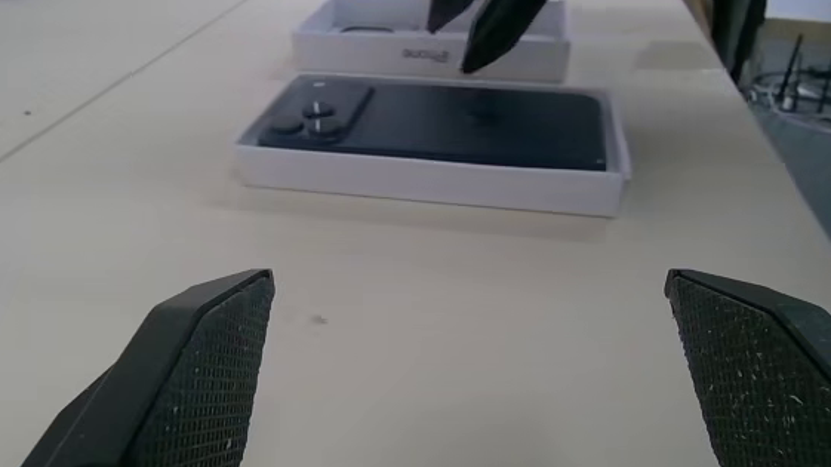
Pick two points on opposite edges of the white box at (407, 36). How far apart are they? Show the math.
True size: about 17.0 cm
Edges: (295, 32), (569, 43)
Size in pixels = sqrt((569 - 295)^2 + (43 - 32)^2) = 274 px
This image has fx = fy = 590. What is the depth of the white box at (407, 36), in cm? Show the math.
Depth = focal length * true size / size in pixels = 590 * 17.0 / 274 = 36.6 cm
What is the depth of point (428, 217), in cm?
24.7
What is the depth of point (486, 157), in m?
0.243
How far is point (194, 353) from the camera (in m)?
0.070
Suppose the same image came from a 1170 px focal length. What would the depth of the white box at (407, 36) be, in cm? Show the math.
Depth = focal length * true size / size in pixels = 1170 * 17.0 / 274 = 72.6 cm
